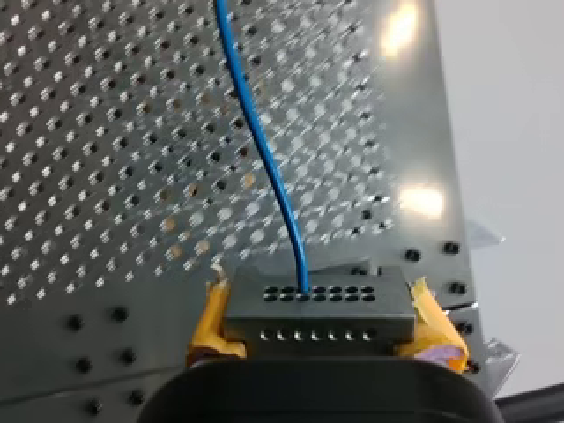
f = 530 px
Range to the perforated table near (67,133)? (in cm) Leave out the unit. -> 37.2
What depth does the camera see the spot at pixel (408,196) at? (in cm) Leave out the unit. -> 38.4
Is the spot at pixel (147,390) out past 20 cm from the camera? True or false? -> True.
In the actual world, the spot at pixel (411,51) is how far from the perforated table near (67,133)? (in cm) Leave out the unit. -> 24.6
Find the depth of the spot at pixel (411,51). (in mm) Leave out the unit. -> 381
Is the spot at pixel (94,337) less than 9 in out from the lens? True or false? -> False.
